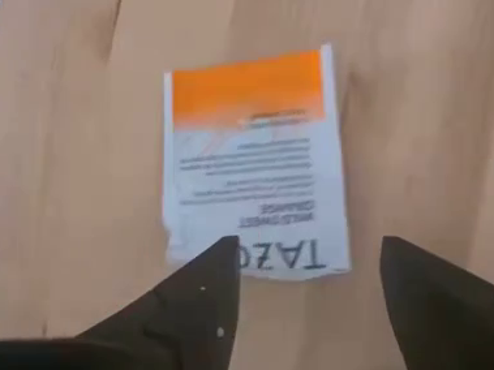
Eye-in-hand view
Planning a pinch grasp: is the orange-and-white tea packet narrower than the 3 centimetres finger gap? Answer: No.
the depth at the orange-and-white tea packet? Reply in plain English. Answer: Along the camera's viewing axis, the orange-and-white tea packet is 14.8 centimetres out.
